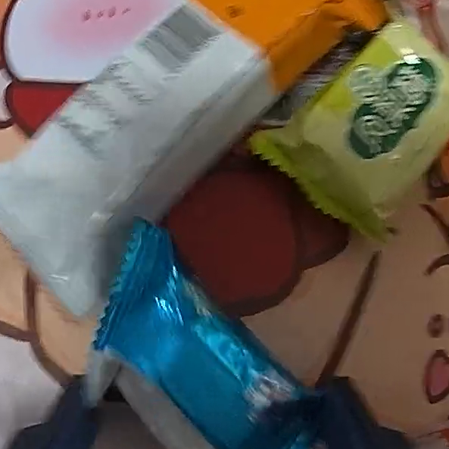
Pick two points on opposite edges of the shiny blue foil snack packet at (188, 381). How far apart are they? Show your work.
Physical span ~ 3.2 cm
Endpoints: (145, 423), (244, 328)
Span in pixels = sqrt((244 - 145)**2 + (423 - 328)**2) = 137 px
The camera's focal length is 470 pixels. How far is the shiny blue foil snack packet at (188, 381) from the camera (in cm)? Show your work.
Depth = focal length * physical span / span in pixels = 470 * 3.2 / 137 = 11.0 cm
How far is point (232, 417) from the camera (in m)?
0.101
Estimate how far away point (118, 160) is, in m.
0.103
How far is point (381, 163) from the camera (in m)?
0.110
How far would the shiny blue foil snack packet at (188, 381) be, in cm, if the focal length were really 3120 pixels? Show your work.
Depth = focal length * physical span / span in pixels = 3120 * 3.2 / 137 = 72.9 cm
